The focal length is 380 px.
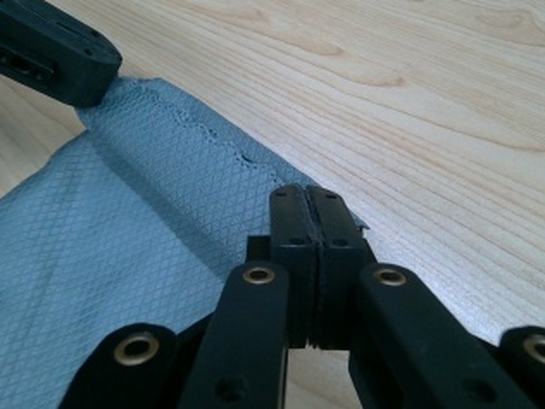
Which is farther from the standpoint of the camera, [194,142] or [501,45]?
[501,45]

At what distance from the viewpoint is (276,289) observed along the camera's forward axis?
68 millimetres

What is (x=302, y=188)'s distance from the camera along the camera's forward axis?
0.377 ft

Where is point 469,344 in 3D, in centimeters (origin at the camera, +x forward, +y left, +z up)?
(5.5, -2.9, -2.1)

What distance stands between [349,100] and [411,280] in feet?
0.370

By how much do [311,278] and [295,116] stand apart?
0.328 ft

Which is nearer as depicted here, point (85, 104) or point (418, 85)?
point (85, 104)

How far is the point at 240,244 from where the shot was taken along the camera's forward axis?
0.104 meters

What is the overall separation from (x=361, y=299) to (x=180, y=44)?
0.551 feet

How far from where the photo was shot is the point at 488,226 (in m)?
0.135

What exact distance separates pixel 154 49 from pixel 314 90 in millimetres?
86

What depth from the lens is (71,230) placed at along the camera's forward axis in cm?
13.6

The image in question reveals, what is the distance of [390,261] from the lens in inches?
5.15

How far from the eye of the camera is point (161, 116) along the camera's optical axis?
0.129 m

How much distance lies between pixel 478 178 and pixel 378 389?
0.107 metres

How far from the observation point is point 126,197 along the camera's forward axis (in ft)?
0.474

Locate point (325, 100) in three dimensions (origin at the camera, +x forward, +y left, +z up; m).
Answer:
(0.167, -0.023, 0.046)

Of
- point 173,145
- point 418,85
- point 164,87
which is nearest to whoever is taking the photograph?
point 173,145

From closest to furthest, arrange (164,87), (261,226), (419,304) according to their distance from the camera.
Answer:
(419,304), (261,226), (164,87)

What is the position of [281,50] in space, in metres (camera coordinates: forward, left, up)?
(0.184, -0.005, 0.075)

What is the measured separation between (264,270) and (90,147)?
11.6cm

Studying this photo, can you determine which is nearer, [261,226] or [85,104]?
[261,226]

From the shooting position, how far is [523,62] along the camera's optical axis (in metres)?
0.171
